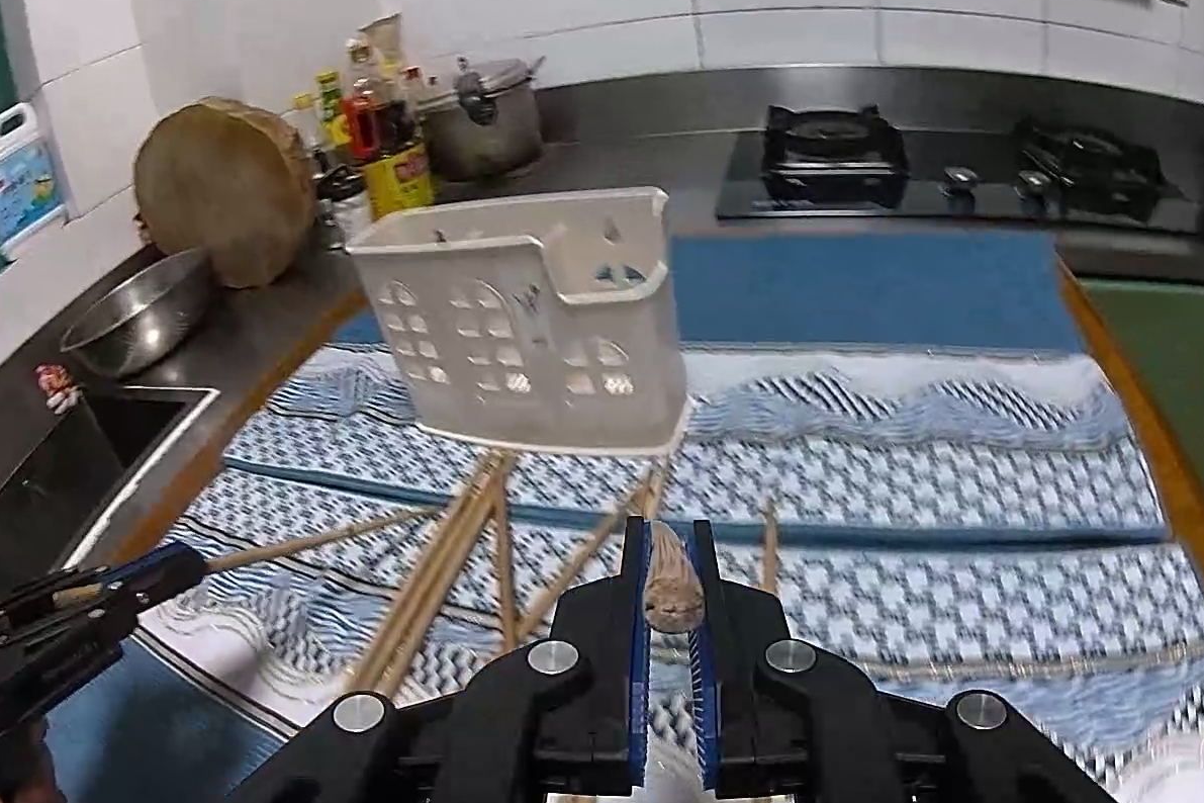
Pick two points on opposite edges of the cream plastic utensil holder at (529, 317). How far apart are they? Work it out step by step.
Physical size ~ 15.6 cm
Edge pixels: (504, 199), (530, 449)
Apparent size = sqrt((530 - 504)**2 + (449 - 199)**2) = 251 px
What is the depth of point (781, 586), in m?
0.287
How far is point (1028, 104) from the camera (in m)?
0.916
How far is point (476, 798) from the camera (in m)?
0.053
